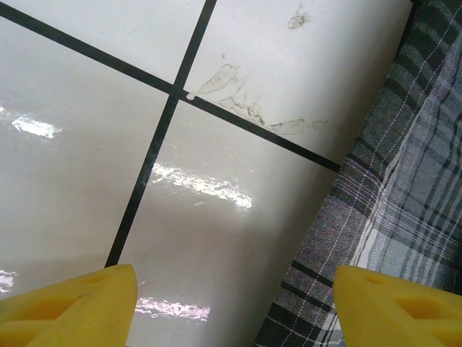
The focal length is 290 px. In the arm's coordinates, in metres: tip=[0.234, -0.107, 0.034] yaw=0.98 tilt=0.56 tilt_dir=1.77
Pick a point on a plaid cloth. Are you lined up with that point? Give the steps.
Plaid cloth: at (388, 220)
Going straight down, the gripper lands at: (208, 254)
Offset right in the image ≈ 0.096 m
Offset up in the image ≈ 0.007 m
Image right, in the arm's axes = (cos(yaw), sin(yaw)) = (cos(0.98), sin(0.98)) = (0.557, 0.830)
Image up, in the arm's axes = (-sin(yaw), cos(yaw)) = (-0.830, 0.557)
Move = offset right × image right + offset up × image up = 0.096 × (0.557, 0.830) + 0.007 × (-0.830, 0.557) = (0.048, 0.084) m
Target = tip + move = (0.234, -0.107) + (0.048, 0.084) = (0.282, -0.023) m
Distance to move = √(0.048² + 0.084²) = 0.097 m
Lined up (within 0.02 m)? 0.097 ≥ 0.02, so no
